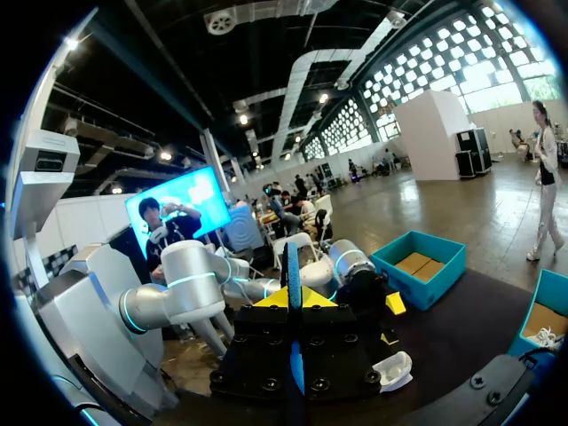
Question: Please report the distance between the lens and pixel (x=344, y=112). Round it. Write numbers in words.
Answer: Seven hundred thirty-one centimetres.

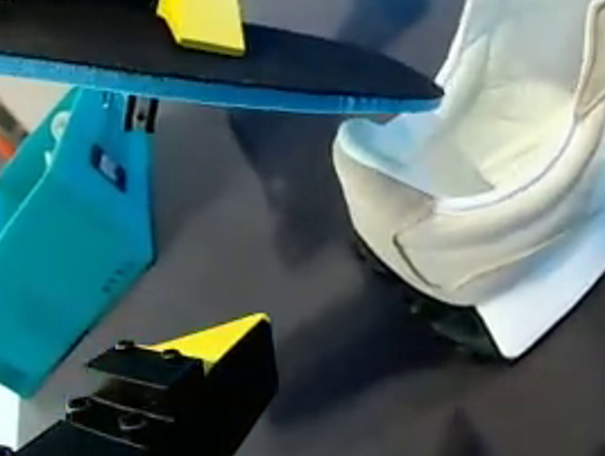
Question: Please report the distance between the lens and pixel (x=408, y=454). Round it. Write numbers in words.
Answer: Twenty-one centimetres.

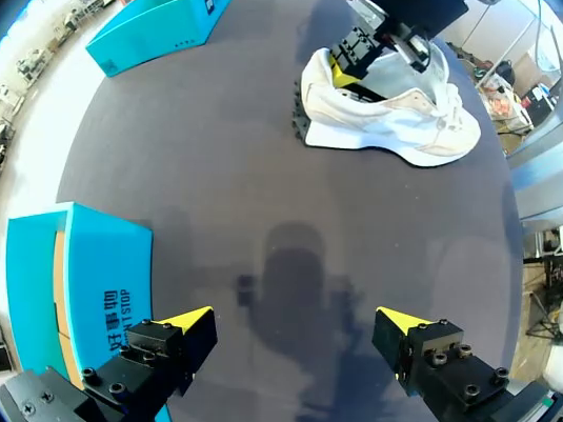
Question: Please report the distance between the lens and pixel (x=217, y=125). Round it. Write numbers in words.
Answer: Thirty centimetres.

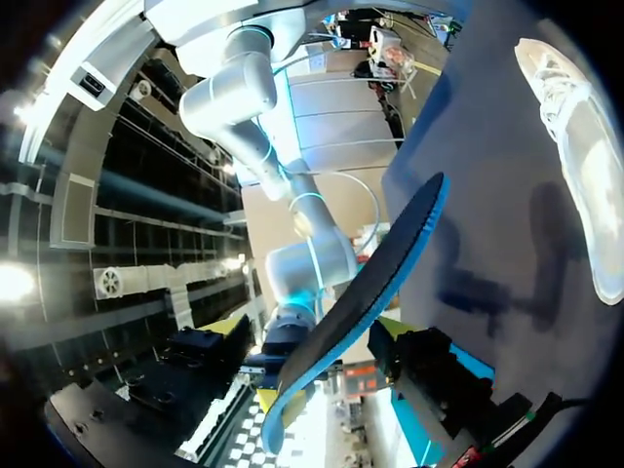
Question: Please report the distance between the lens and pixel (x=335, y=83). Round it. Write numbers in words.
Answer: Two hundred nine centimetres.

